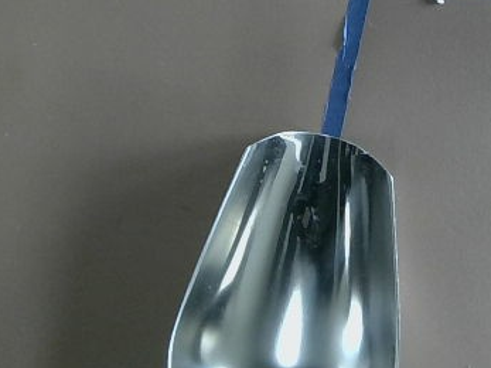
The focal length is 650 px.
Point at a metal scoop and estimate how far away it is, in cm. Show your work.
Location: (282, 355)
Edges: (188, 286), (396, 286)
Apparent size = 396 - 188 = 208 px
True size ≈ 9.4 cm
Depth = focal length × true size / apparent size = 650 × 9.4 / 208 = 29.4 cm
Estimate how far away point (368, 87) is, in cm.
32.6
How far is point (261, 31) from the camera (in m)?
0.327
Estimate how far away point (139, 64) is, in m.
0.325
